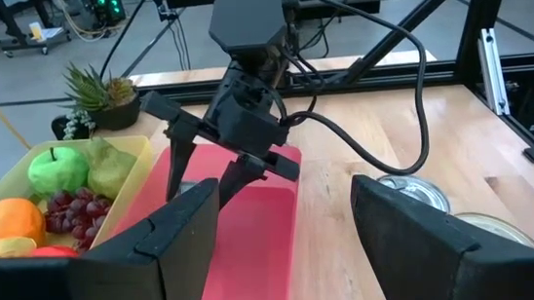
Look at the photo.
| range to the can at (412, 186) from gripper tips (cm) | 31 |
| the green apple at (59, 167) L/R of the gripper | left |
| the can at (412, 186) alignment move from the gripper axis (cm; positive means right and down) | 17, 13 |
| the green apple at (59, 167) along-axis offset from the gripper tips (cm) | 28 |
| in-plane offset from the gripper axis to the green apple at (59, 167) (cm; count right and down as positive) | -27, 13 |
